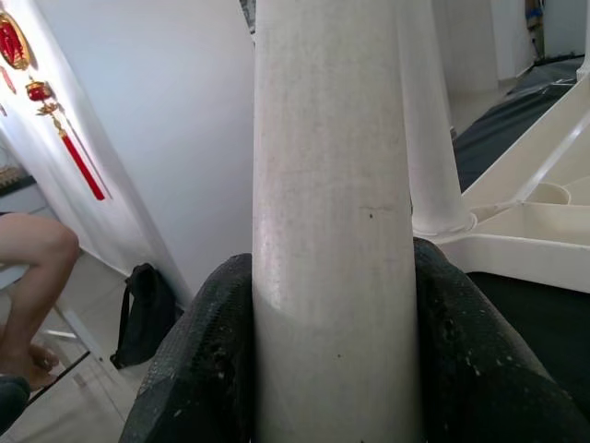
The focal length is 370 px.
Camera-to-leg at <336, 221> range?
(A) 12.6 cm
(B) 6.6 cm
B
Distance of the point at <192, 321> from the lens?
(A) 3.7 cm
(B) 6.5 cm
B
Tell me if the point at <257, 263> is beyond 10 cm from the camera.
(A) Yes
(B) No
B
Report the depth value at the point at <229, 288>.
(A) 27.2 cm
(B) 3.7 cm
(C) 7.1 cm
(D) 13.9 cm
C
Depth reading at the point at <354, 226>?
(A) 6.5 cm
(B) 10.8 cm
A
Distance of the point at <354, 226> relative to the leg at <336, 221>? Report lengths in cm.
0.3 cm
Range to the point at <337, 279>?
(A) 6.4 cm
(B) 10.2 cm
(C) 4.0 cm
A
Give me the range from the camera to the point at <308, 253>.
(A) 4.0 cm
(B) 17.8 cm
(C) 6.6 cm
(D) 10.8 cm
C
